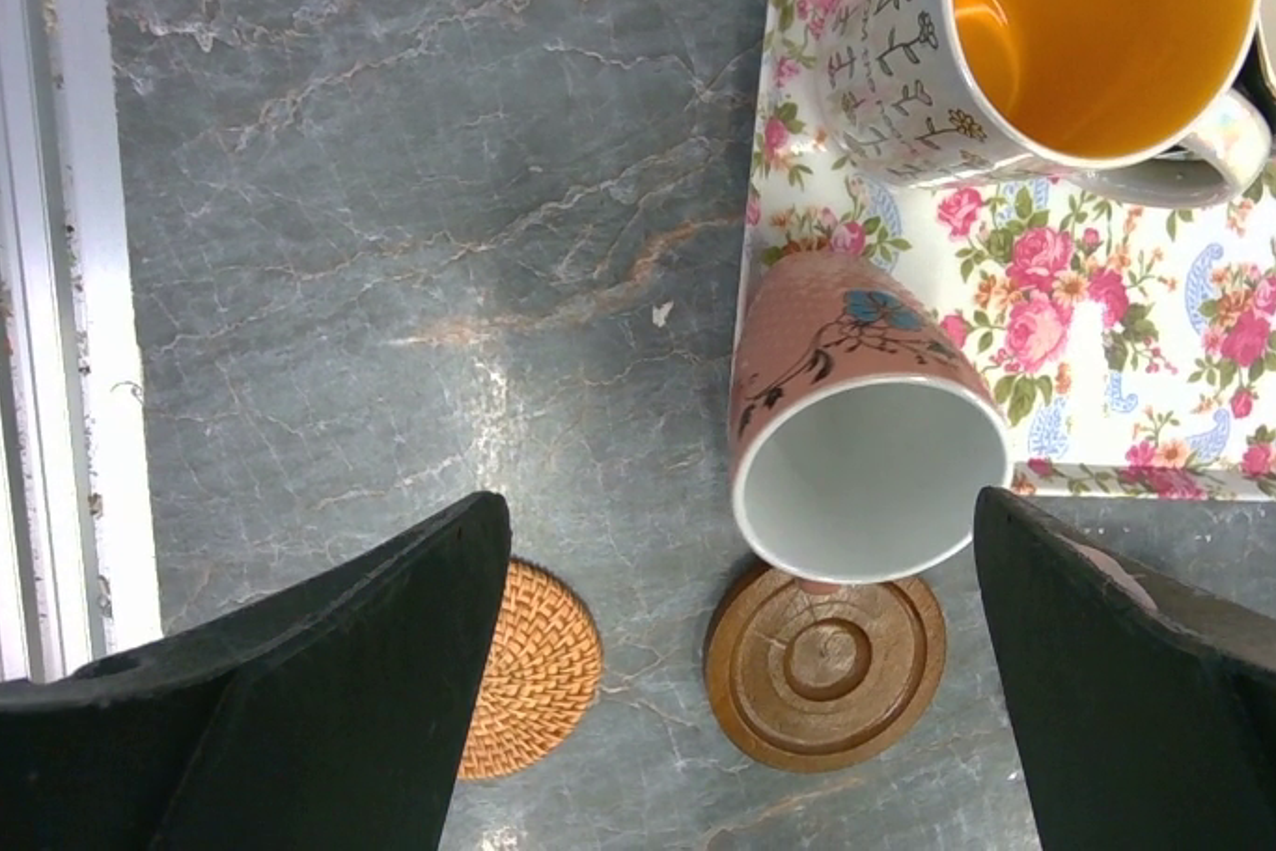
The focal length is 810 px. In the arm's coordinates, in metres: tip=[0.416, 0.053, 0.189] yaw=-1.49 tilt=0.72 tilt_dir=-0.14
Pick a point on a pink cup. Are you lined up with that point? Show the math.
Pink cup: pixel (870, 454)
Going straight down, the gripper lands at: (659, 373)
Offset right in the image ≈ 0.061 m
Offset up in the image ≈ -0.017 m
Image right, in the arm's axes = (cos(yaw), sin(yaw)) = (cos(-1.49), sin(-1.49)) = (0.081, -0.997)
Image up, in the arm's axes = (-sin(yaw), cos(yaw)) = (0.997, 0.081)
Move = offset right × image right + offset up × image up = 0.061 × (0.081, -0.997) + (-0.017) × (0.997, 0.081) = (-0.012, -0.062) m
New position = tip + move = (0.416, 0.053) + (-0.012, -0.062) = (0.404, -0.009) m
Length of the move = √((-0.012)² + (-0.062)²) = 0.063 m
Lined up (within 0.02 m)? 0.063 ≥ 0.02, so no
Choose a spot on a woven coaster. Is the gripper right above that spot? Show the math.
Woven coaster: pixel (545, 655)
Going straight down, the gripper lands at: (659, 373)
Offset right in the image ≈ -0.050 m
Offset up in the image ≈ -0.114 m
Image right, in the arm's axes = (cos(yaw), sin(yaw)) = (cos(-1.49), sin(-1.49)) = (0.081, -0.997)
Image up, in the arm's axes = (-sin(yaw), cos(yaw)) = (0.997, 0.081)
Move = offset right × image right + offset up × image up = -0.050 × (0.081, -0.997) + (-0.114) × (0.997, 0.081) = (-0.118, 0.041) m
New position = tip + move = (0.416, 0.053) + (-0.118, 0.041) = (0.298, 0.094) m
Length of the move = √((-0.118)² + 0.041²) = 0.125 m
Lined up (within 0.02 m)? 0.125 ≥ 0.02, so no
